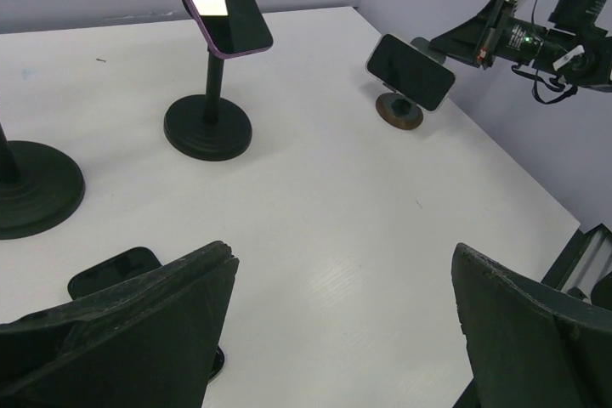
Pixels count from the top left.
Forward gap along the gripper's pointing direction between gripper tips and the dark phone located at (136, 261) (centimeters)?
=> Roughly 10 centimeters.
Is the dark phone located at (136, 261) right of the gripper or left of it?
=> It's left for the dark phone located at (136, 261).
